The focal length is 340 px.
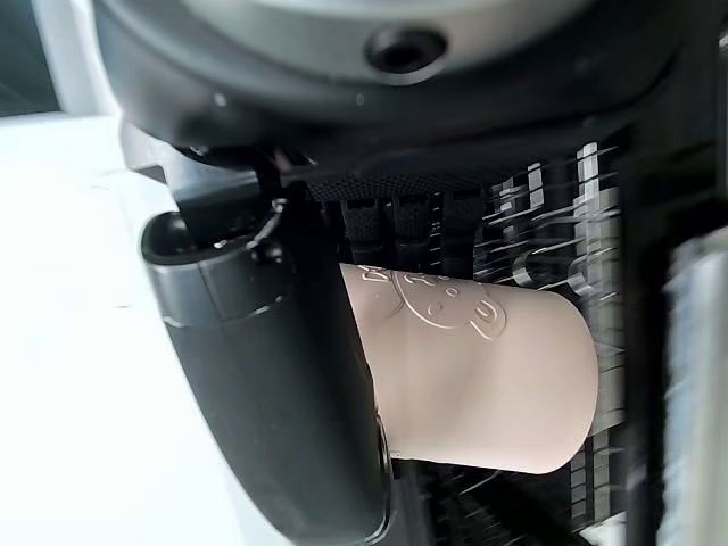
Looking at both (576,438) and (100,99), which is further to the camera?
(100,99)

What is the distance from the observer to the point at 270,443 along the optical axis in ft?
0.200

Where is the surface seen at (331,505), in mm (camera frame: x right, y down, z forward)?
(-6, 44, 69)

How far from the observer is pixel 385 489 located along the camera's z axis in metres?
0.079

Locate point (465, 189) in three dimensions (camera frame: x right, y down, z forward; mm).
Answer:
(30, -27, 99)

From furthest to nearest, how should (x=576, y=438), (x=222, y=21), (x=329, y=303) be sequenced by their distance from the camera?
(x=576, y=438)
(x=329, y=303)
(x=222, y=21)

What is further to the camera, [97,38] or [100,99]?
[100,99]

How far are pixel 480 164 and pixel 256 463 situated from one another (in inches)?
2.72

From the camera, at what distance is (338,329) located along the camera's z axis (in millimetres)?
64

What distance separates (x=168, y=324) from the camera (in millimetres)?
54

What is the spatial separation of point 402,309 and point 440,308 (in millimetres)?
13

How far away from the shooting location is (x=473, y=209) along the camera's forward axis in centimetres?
13.0

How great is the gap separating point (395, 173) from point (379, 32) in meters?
0.029

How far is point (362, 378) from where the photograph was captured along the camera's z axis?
0.071m

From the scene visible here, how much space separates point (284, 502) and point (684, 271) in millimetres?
154

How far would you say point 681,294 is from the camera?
123 mm

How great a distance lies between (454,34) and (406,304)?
0.081 m

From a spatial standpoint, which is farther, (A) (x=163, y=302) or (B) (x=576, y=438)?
(B) (x=576, y=438)

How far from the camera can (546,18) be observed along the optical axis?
3.9 cm

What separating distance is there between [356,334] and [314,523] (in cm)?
3.9

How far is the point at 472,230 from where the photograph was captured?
0.142 m

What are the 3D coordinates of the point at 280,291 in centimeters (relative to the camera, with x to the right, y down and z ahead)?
(-1.3, 0.1, 5.3)

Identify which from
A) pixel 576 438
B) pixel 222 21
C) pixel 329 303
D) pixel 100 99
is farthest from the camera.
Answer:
pixel 100 99
